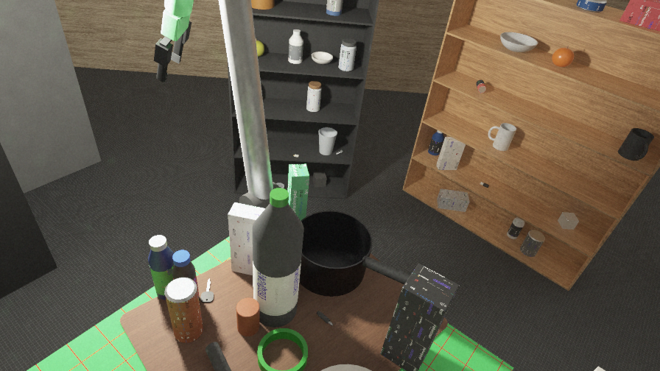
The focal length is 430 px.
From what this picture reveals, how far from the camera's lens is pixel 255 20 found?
1785mm

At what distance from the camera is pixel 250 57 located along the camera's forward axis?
756 mm

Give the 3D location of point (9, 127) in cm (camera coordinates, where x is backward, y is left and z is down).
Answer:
(-181.6, 134.9, -24.4)

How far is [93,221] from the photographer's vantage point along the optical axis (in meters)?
1.909

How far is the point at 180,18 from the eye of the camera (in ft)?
2.789

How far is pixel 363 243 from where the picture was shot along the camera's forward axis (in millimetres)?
983

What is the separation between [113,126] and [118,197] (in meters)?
0.642

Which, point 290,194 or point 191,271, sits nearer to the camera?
point 191,271

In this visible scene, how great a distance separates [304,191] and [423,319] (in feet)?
1.273

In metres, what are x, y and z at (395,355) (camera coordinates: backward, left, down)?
(-0.805, -0.122, 0.319)

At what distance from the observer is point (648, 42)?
1469mm

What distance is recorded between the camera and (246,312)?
0.796m

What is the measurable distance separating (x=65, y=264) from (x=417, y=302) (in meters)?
1.577

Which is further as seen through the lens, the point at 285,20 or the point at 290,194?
the point at 285,20

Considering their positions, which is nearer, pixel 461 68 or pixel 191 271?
pixel 191 271

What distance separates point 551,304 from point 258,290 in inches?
59.00

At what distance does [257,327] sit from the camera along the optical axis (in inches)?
32.73
